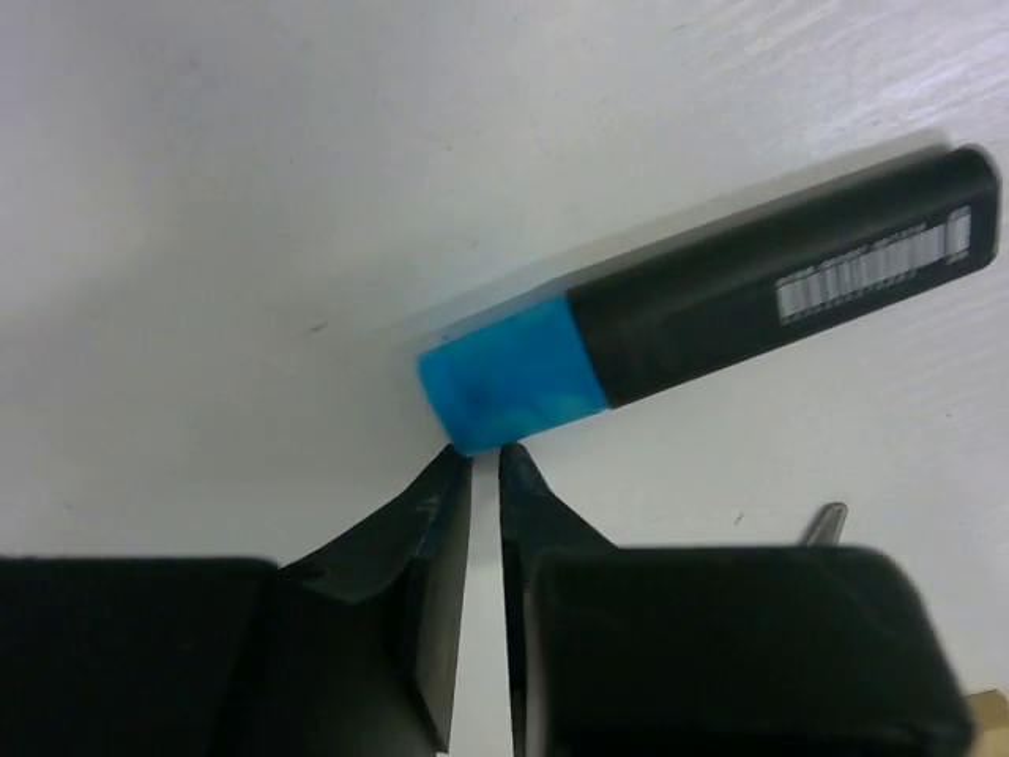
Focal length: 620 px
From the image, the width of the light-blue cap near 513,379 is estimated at 0.9 inches.
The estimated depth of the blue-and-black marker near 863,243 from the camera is 4.2 inches.
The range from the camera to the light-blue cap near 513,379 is 4.8 inches.
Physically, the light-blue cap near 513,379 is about 1.3 inches in length.
